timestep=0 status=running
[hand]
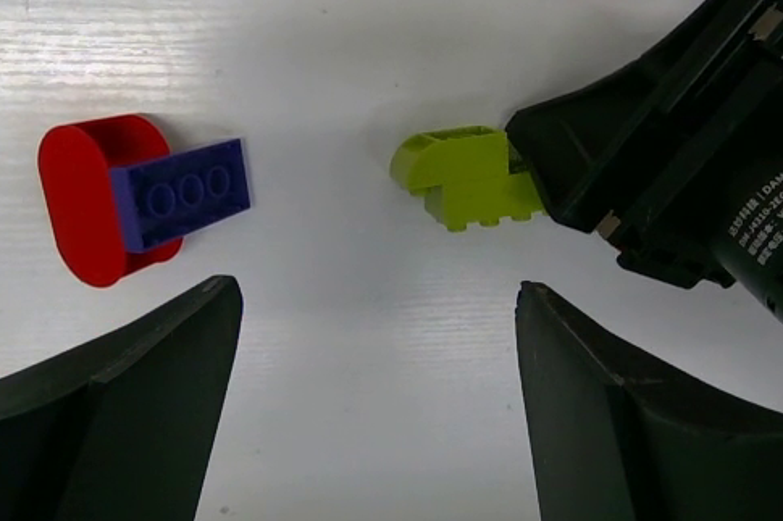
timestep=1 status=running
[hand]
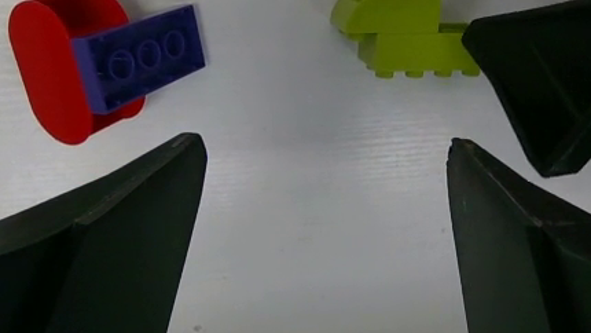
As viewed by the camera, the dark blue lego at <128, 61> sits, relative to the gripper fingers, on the left.
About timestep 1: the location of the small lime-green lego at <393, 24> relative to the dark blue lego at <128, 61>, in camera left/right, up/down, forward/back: 0.12m right, 0.02m up and 0.03m forward
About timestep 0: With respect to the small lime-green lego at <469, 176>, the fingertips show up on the left side of the frame.
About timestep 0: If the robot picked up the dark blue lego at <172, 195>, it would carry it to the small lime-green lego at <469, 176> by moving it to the right in the frame.
